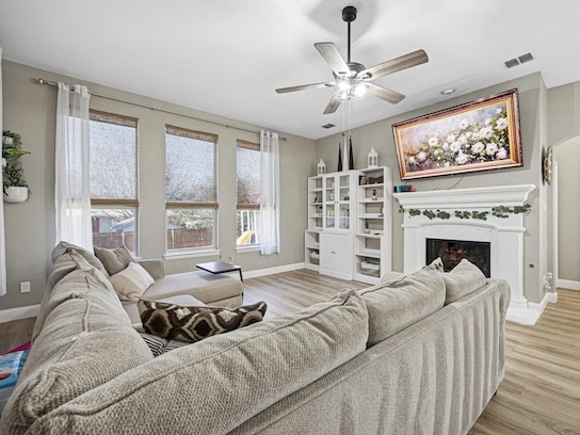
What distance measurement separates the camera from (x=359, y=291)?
1185mm

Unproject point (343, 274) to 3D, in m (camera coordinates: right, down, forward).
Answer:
(1.00, 1.04, 5.08)

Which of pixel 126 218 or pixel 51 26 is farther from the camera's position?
pixel 126 218

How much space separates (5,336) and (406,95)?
17.3 ft

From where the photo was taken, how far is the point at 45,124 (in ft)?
11.5

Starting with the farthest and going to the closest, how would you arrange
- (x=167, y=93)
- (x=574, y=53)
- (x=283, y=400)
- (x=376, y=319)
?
(x=167, y=93)
(x=574, y=53)
(x=376, y=319)
(x=283, y=400)

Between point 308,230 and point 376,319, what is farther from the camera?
point 308,230

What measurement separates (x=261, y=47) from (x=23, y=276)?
3.63 m

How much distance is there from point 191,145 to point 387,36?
324cm

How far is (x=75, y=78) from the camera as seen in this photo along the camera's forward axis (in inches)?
143

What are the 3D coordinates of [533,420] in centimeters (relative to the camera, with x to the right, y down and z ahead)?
(145, 121, 157)

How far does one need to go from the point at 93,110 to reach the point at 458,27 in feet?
13.8

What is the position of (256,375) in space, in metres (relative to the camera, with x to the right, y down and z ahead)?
(-0.08, 0.37, 0.67)

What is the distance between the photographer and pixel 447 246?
4.00 m

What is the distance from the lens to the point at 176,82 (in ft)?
12.1

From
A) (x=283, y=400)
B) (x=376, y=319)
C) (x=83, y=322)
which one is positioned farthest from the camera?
(x=376, y=319)

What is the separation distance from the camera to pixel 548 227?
3571mm

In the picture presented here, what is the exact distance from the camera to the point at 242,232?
17.3 ft

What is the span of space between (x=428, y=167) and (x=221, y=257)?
141 inches

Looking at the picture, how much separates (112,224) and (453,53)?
4.61 m

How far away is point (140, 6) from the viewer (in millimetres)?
2356

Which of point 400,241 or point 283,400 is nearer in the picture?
point 283,400

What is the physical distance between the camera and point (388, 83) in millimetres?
3494
